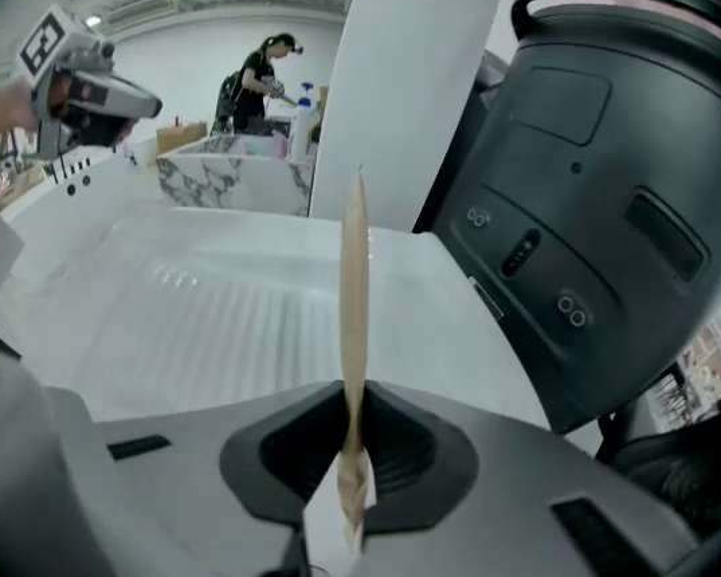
(1) hey which is further back, the point at (320,218) or the point at (457,349)
[1] the point at (457,349) [2] the point at (320,218)
Solution: [2] the point at (320,218)
(2) Which is closest to the camera between the point at (437,270) and the point at (434,176)?
[1] the point at (437,270) [2] the point at (434,176)
Solution: [1] the point at (437,270)
(3) What's the depth of the point at (434,146) in this frame?
[1] 0.335m [2] 0.106m [3] 0.189m
Solution: [1] 0.335m
